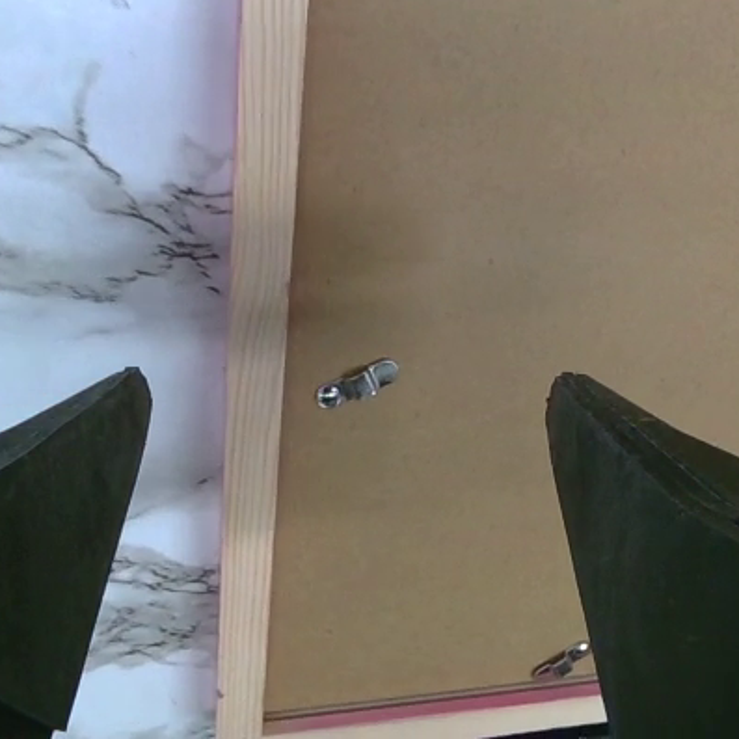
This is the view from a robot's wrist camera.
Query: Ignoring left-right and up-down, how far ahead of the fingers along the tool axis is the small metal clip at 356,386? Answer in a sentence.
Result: To be level with the small metal clip at 356,386, the gripper must still advance 31 millimetres.
